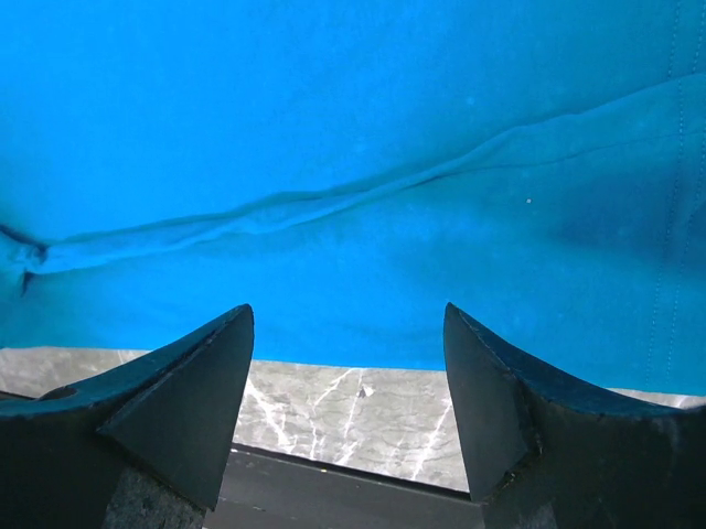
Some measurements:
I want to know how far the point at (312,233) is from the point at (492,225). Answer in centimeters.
Somewhere around 8.9cm.
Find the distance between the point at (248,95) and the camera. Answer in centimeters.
About 20.1cm from the camera.
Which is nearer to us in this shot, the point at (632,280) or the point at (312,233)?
The point at (632,280) is closer to the camera.
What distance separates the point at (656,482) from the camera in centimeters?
The camera is 4.5cm from the point at (656,482).
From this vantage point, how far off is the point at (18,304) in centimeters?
It's about 35.2cm away.
